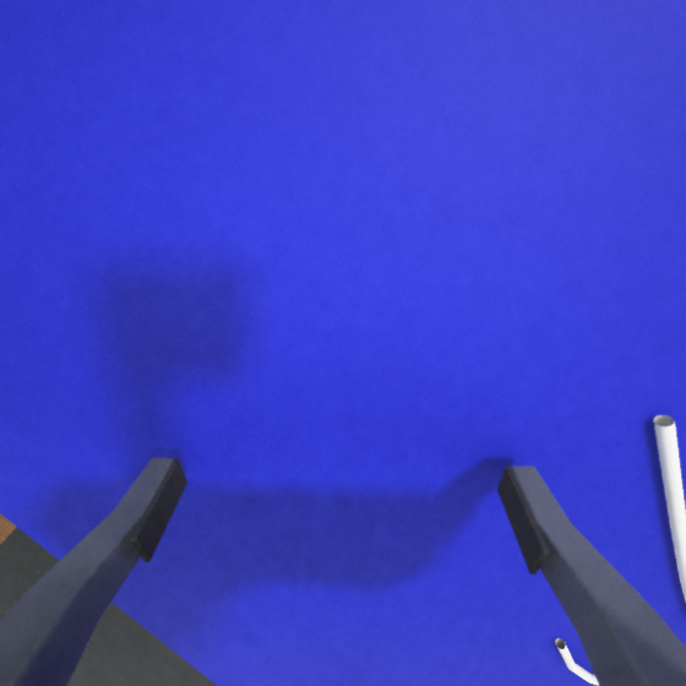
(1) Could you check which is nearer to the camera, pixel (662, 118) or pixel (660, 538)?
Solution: pixel (662, 118)
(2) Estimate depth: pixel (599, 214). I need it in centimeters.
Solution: 7.8 cm
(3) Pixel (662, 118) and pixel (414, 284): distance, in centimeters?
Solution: 5.8 cm
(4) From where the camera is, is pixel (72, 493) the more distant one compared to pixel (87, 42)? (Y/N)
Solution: Y
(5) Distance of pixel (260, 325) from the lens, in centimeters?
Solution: 9.7 cm
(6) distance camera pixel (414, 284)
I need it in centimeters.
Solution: 8.9 cm
